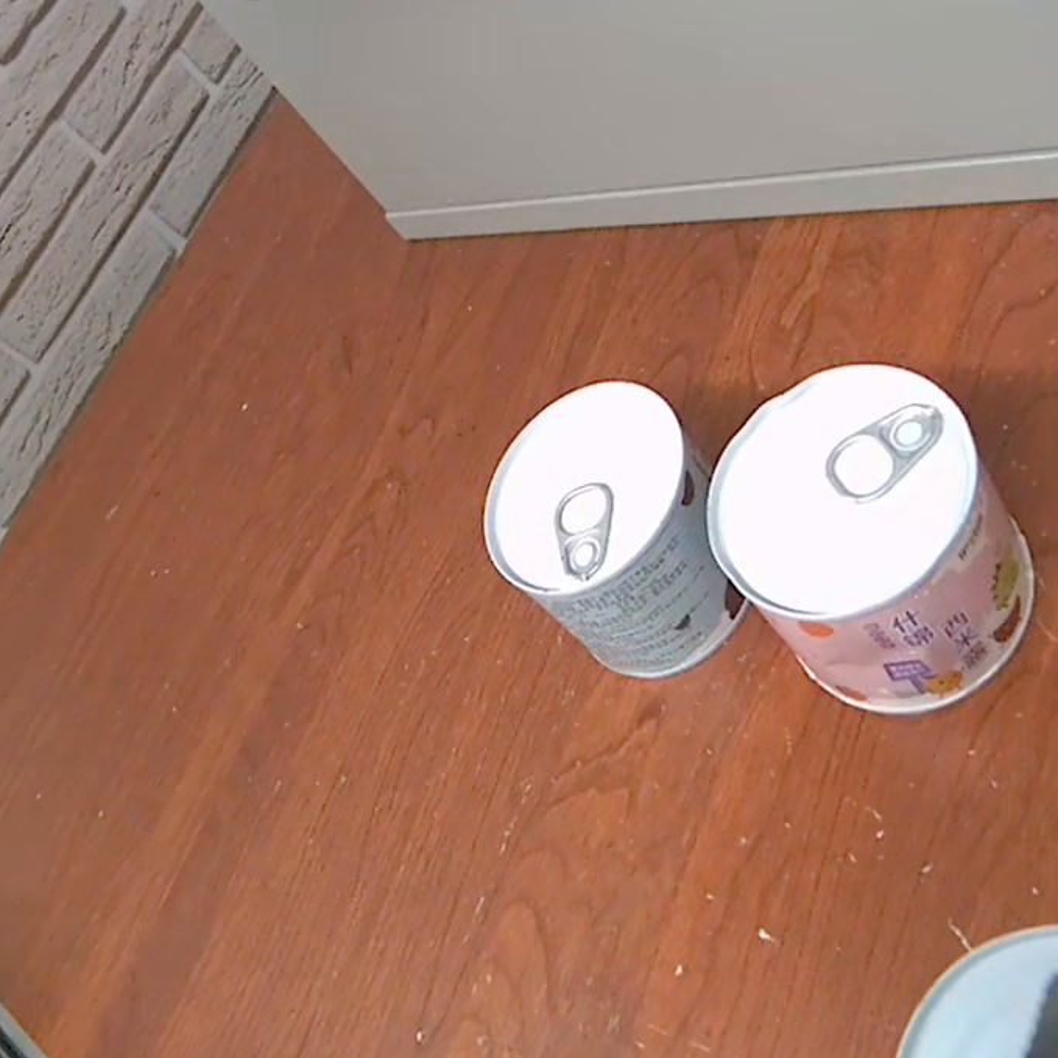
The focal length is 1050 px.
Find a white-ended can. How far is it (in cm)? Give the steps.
Position in the image: (597, 490)
Endpoints: (540, 413), (688, 668)
Apparent size = sqrt((688 - 540)^2 + (668 - 413)^2) = 295 px
True size: about 9.6 cm
Depth = focal length * true size / apparent size = 1050 * 9.6 / 295 = 34.2 cm
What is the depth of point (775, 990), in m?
0.290
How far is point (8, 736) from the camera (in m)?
0.588
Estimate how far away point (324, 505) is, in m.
0.531
